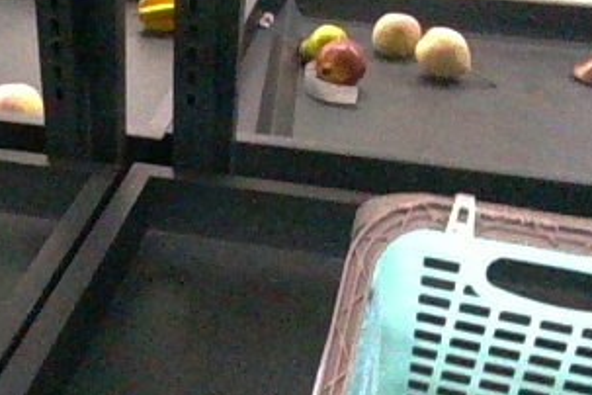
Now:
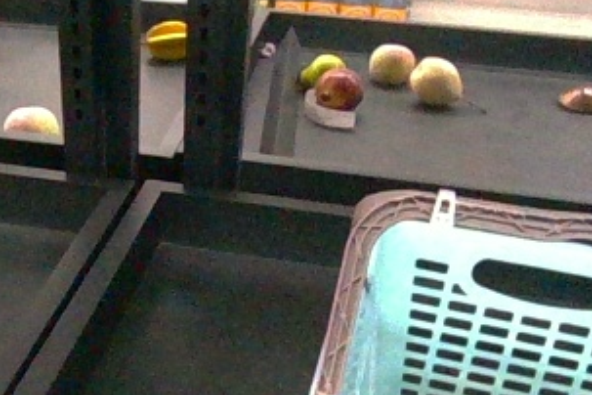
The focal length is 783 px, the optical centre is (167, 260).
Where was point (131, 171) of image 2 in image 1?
[118, 153]
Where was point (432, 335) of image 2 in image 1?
[441, 339]
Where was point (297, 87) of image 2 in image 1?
[297, 60]
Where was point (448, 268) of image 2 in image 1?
[459, 268]
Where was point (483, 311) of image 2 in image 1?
[498, 315]
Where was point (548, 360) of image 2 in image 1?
[568, 368]
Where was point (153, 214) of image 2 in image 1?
[140, 200]
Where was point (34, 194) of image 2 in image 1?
[13, 179]
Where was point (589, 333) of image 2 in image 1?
out of view
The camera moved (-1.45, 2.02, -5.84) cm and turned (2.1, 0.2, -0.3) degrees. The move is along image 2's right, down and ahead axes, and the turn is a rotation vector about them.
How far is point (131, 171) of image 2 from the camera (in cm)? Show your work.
In image 1: (118, 153)
Lens distortion: small
Without the rotation = (118, 153) rotated by (-2.1, -0.2, 0.3) degrees = (116, 182)
Parallax in x = 116 − 131 = -15 px
Pixels from centre = 116 − 167 = -51 px
Depth = (focal length × move right − pixels from centre × move ahead) / parallax = (783 × (-1.45) − (-51) × (-5.84)) / (-15) = (-1135.35 − 297.84) / (-15) = -1433.19 / (-15) = 95.5 cm
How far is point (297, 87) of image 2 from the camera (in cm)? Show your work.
In image 1: (297, 60)
Lens distortion: small
Without the rotation = (297, 60) rotated by (-2.1, -0.2, 0.3) degrees = (294, 91)
Parallax in y = 91 − 87 = 4 px, too small to triangulate
Depth ≈ 137.3 cm
